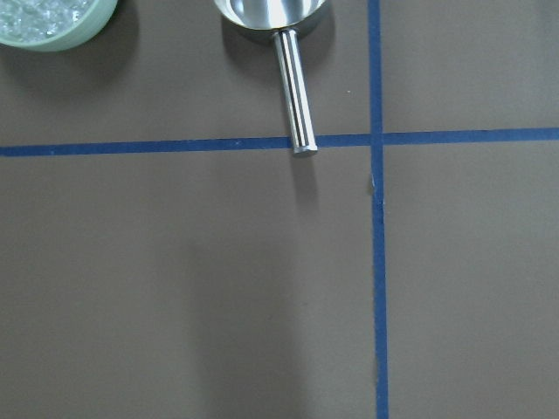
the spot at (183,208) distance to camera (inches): 13.9
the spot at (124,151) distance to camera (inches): 14.1
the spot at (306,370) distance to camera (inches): 13.5
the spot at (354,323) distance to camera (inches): 13.3
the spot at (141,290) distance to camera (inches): 14.0
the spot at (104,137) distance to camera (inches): 14.2
